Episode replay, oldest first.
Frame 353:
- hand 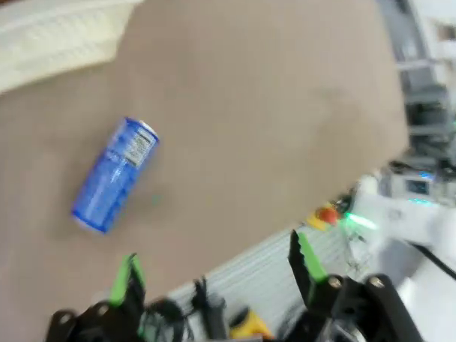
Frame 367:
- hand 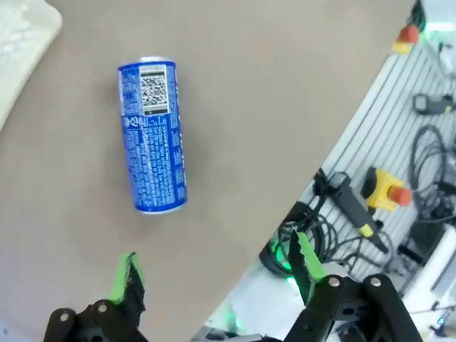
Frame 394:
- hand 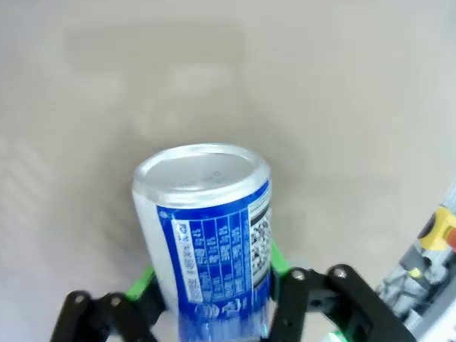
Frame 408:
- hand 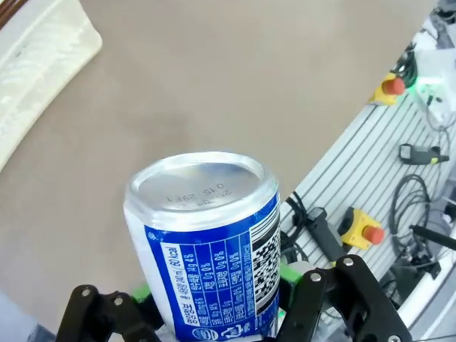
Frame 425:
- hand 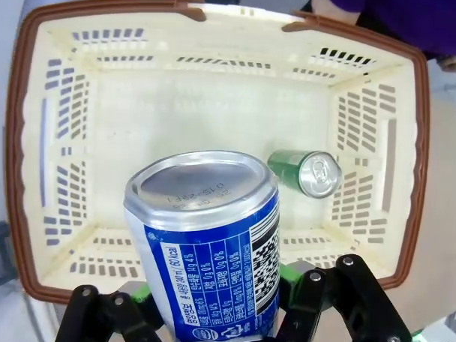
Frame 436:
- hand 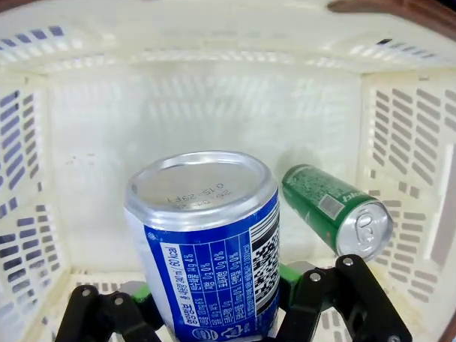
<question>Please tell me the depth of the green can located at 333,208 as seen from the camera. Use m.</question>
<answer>0.193 m</answer>
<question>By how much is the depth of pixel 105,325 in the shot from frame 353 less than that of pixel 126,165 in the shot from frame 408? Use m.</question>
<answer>0.250 m</answer>
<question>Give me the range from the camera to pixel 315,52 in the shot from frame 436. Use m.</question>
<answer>0.194 m</answer>
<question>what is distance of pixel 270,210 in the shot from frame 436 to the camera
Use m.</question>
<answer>0.091 m</answer>
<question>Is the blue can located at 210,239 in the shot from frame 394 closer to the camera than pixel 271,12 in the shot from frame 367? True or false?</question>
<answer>True</answer>
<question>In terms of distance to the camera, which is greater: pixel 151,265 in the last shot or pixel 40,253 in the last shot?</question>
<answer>Pixel 40,253 in the last shot</answer>
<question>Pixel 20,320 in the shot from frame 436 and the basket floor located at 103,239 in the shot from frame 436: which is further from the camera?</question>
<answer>The basket floor located at 103,239 in the shot from frame 436</answer>
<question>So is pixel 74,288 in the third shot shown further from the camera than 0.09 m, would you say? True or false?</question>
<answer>True</answer>
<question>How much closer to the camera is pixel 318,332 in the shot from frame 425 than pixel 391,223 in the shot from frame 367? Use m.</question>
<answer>0.157 m</answer>
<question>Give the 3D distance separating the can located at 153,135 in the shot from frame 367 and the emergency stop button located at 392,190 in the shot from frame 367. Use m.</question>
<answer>0.489 m</answer>
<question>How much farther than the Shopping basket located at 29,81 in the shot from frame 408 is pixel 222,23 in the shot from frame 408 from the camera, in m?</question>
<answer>0.134 m</answer>
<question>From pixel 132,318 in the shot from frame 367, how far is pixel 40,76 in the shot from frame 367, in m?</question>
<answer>0.242 m</answer>
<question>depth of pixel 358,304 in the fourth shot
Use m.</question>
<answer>0.085 m</answer>
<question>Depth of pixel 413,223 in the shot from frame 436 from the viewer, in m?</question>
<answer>0.216 m</answer>
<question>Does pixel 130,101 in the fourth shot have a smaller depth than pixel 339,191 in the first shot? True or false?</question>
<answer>True</answer>
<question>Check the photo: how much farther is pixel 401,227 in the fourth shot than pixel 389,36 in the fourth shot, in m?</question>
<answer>0.247 m</answer>
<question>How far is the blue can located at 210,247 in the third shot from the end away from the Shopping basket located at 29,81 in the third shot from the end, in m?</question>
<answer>0.252 m</answer>
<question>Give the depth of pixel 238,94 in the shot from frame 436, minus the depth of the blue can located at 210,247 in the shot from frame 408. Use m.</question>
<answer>0.190 m</answer>
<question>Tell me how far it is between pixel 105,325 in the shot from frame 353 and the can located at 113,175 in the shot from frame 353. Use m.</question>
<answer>0.221 m</answer>
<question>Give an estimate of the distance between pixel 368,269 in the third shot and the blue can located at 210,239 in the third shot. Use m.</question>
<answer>0.180 m</answer>
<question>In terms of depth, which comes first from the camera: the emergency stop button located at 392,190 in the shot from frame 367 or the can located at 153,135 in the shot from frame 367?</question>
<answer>The can</answer>
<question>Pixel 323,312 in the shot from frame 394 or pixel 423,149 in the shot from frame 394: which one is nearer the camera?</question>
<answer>Pixel 323,312 in the shot from frame 394</answer>
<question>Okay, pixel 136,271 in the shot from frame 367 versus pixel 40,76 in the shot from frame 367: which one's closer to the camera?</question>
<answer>Pixel 136,271 in the shot from frame 367</answer>
